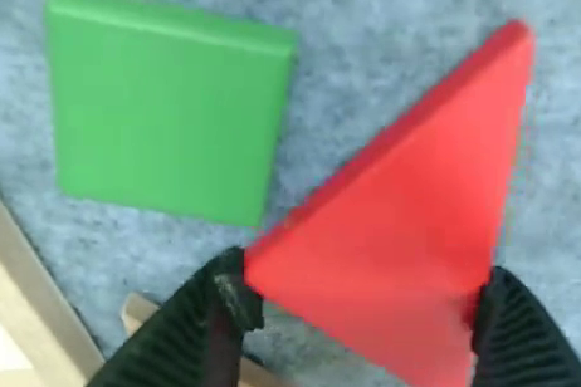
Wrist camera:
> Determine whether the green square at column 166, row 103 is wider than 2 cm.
Yes.
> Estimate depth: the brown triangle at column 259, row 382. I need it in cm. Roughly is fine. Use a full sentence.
The brown triangle at column 259, row 382 lies at roughly 13 cm from the camera.
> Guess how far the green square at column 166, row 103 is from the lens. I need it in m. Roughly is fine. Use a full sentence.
In this image, the depth of the green square at column 166, row 103 is roughly 0.09 m.
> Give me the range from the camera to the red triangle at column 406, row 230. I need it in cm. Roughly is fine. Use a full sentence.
From the viewpoint of this photo, the red triangle at column 406, row 230 is 10 cm away.
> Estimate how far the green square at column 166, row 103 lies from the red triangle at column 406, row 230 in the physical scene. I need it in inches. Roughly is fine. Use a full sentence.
The Euclidean distance from the red triangle at column 406, row 230 to the green square at column 166, row 103 measures 2 in.
